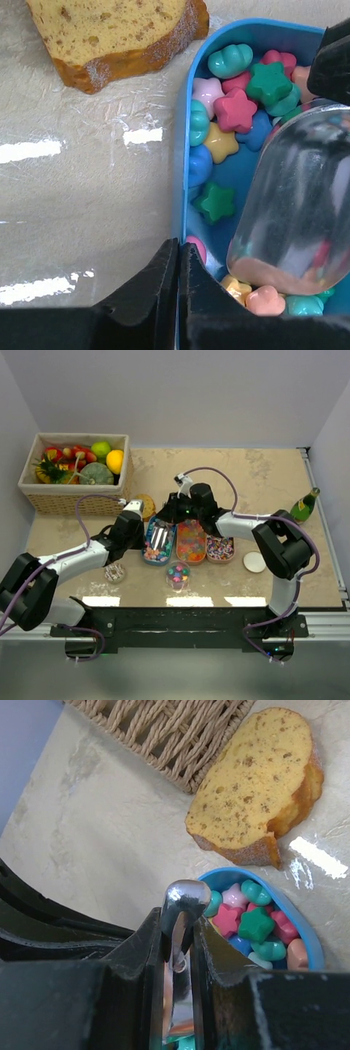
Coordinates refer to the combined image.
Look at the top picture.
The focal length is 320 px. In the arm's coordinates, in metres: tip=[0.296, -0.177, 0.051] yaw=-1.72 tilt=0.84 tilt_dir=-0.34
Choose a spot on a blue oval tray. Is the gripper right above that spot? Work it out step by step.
Blue oval tray: at (181, 154)
Spot straight below the gripper: (170, 236)
Error right in the image ≈ 0.000 m
Error up in the image ≈ 0.045 m
Image right, in the arm's axes = (cos(yaw), sin(yaw)) = (cos(-1.72), sin(-1.72)) = (-0.149, -0.989)
Image up, in the arm's axes = (-sin(yaw), cos(yaw)) = (0.989, -0.149)
Move = error right * image right + error up * image up = 0.000 * (-0.149, -0.989) + 0.045 * (0.989, -0.149) = (0.045, -0.007) m
New position = tip + move = (0.296, -0.177) + (0.045, -0.007) = (0.341, -0.184) m
Length of the move = sqrt(0.045^2 + (-0.007)^2) = 0.046 m
Lined up (within 0.02 m)? 0.046 >= 0.02, so no
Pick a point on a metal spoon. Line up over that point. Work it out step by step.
Metal spoon: at (323, 202)
Spot straight below the gripper: (170, 236)
Error right in the image ≈ 0.057 m
Error up in the image ≈ 0.023 m
Image right, in the arm's axes = (cos(yaw), sin(yaw)) = (cos(-1.72), sin(-1.72)) = (-0.149, -0.989)
Image up, in the arm's axes = (-sin(yaw), cos(yaw)) = (0.989, -0.149)
Move = error right * image right + error up * image up = 0.057 * (-0.149, -0.989) + 0.023 * (0.989, -0.149) = (0.014, -0.060) m
New position = tip + move = (0.296, -0.177) + (0.014, -0.060) = (0.310, -0.237) m
Length of the move = sqrt(0.014^2 + (-0.060)^2) = 0.062 m
Lined up to begin with (within 0.02 m)? 0.062 >= 0.02, so no
